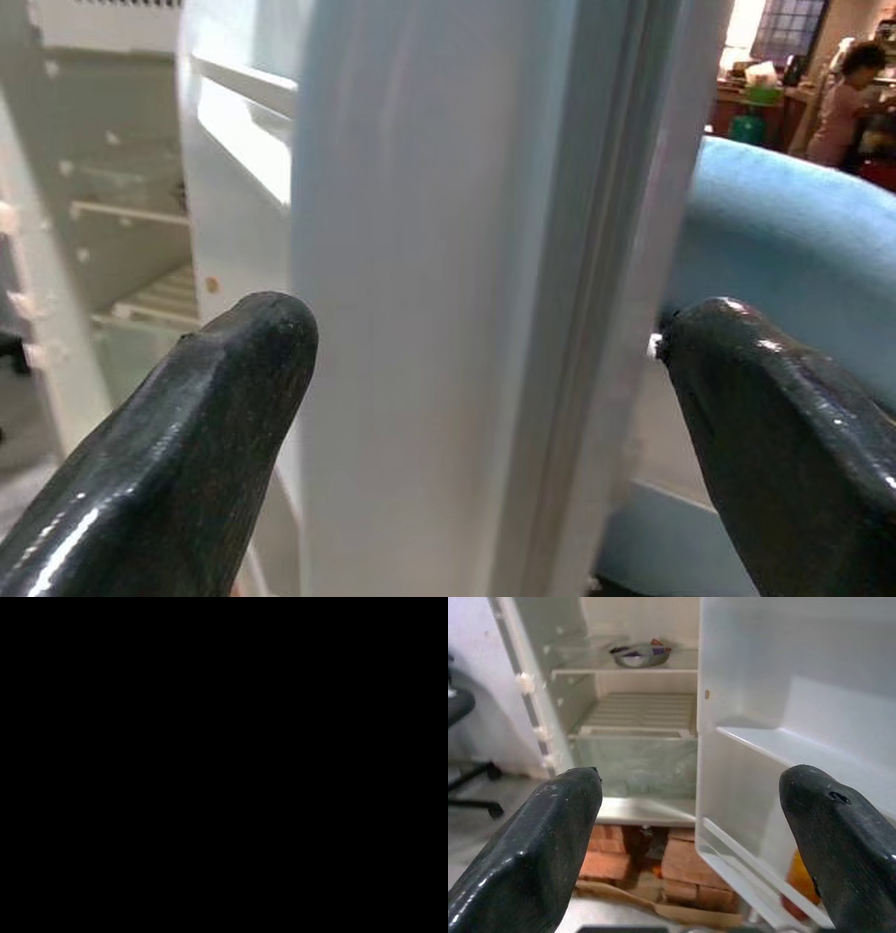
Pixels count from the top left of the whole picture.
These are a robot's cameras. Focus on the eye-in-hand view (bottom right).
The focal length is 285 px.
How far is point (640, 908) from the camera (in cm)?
87.6
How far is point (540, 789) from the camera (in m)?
0.07
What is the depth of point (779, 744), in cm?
44.9
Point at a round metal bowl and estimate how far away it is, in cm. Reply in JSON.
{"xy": [638, 653], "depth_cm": 70.4}
